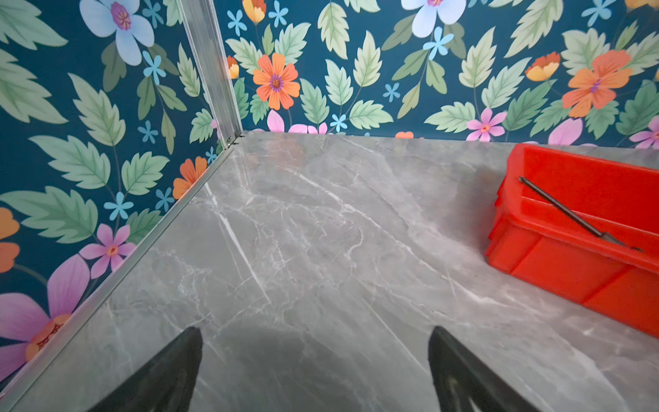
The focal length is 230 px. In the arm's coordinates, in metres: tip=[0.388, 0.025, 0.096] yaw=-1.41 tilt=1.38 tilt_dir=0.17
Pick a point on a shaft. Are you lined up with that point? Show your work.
Shaft: at (570, 214)
Spot straight below the gripper: (324, 401)
Error right in the image ≈ 0.209 m
Error up in the image ≈ 0.105 m
Image right, in the arm's axes = (cos(yaw), sin(yaw)) = (cos(-1.41), sin(-1.41)) = (0.160, -0.987)
Image up, in the arm's axes = (-sin(yaw), cos(yaw)) = (0.987, 0.160)
Move = error right × image right + error up × image up = 0.209 × (0.160, -0.987) + 0.105 × (0.987, 0.160) = (0.137, -0.189) m
New position = tip + move = (0.388, 0.025) + (0.137, -0.189) = (0.525, -0.164) m
Length of the move = √(0.137² + (-0.189)²) = 0.233 m
Lined up (within 0.02 m)? 0.233 ≥ 0.02, so no
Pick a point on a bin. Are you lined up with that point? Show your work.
Bin: at (570, 282)
Spot straight below the gripper: (324, 401)
Error right in the image ≈ 0.193 m
Error up in the image ≈ 0.063 m
Image right, in the arm's axes = (cos(yaw), sin(yaw)) = (cos(-1.41), sin(-1.41)) = (0.160, -0.987)
Image up, in the arm's axes = (-sin(yaw), cos(yaw)) = (0.987, 0.160)
Move = error right × image right + error up × image up = 0.193 × (0.160, -0.987) + 0.063 × (0.987, 0.160) = (0.093, -0.180) m
New position = tip + move = (0.388, 0.025) + (0.093, -0.180) = (0.481, -0.155) m
Length of the move = √(0.093² + (-0.180)²) = 0.203 m
Lined up (within 0.02 m)? 0.203 ≥ 0.02, so no
